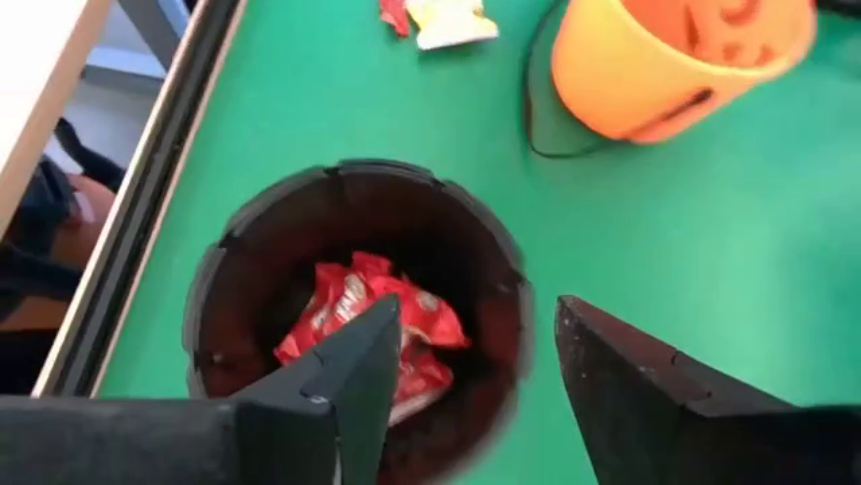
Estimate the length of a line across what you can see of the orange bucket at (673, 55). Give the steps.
Actual size ≈ 18.5 cm
Edge pixels: (550, 72), (786, 72)
Size in pixels = 786 - 550 = 236 px
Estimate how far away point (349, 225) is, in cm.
30.4
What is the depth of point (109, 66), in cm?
134.6
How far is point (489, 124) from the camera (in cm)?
42.1
